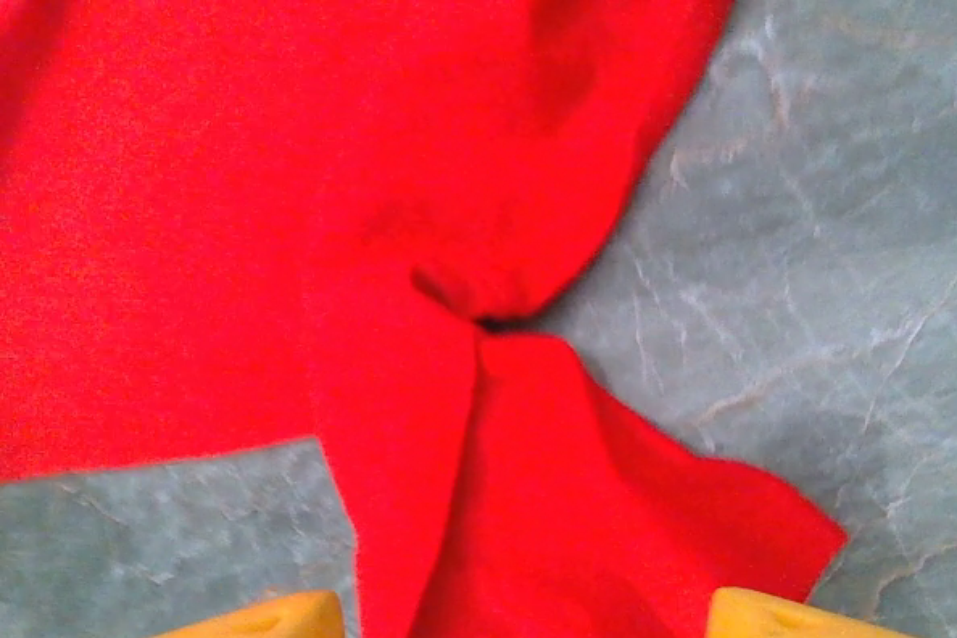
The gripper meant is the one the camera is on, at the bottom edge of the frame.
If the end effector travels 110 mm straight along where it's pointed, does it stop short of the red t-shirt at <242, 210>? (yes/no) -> Yes
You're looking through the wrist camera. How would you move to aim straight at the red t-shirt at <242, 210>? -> Left by 107 mm, up by 27 mm
